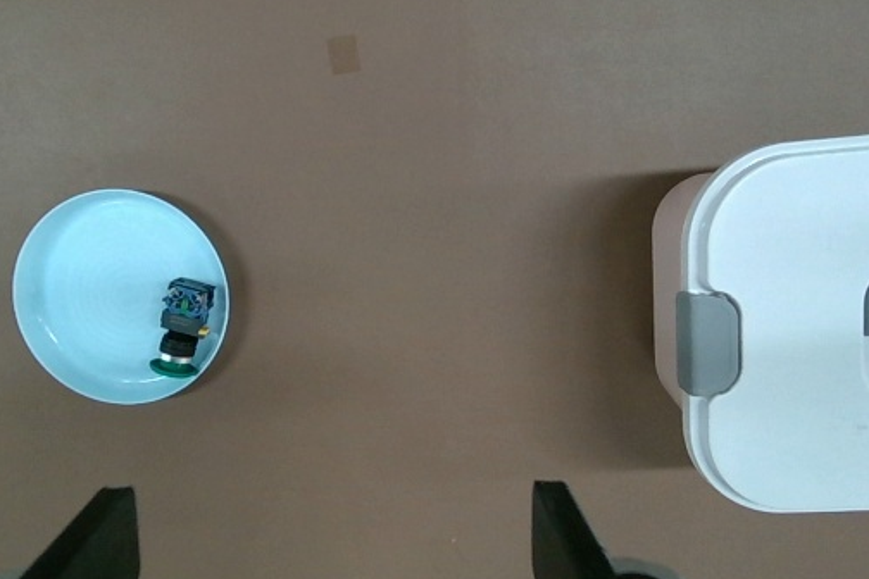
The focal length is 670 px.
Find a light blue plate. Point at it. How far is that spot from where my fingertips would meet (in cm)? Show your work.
Where the fingertips would meet: at (339, 496), depth ≈ 16.4 cm
Light blue plate: at (97, 262), depth ≈ 57.3 cm
Forward = object depth - fingertip depth = 57.3 - 16.4 = 40.9 cm
Right of the fingertips ≈ -23.4 cm
Down from the fingertips ≈ -4.6 cm
Distance = sqrt(forward^2 + right^2 + down^2) = sqrt(40.9^2 + (-23.4)^2 + (-4.6)^2) = 47.3 cm
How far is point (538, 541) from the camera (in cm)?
14.4
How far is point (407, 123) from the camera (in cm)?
54.8
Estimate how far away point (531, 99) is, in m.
0.541
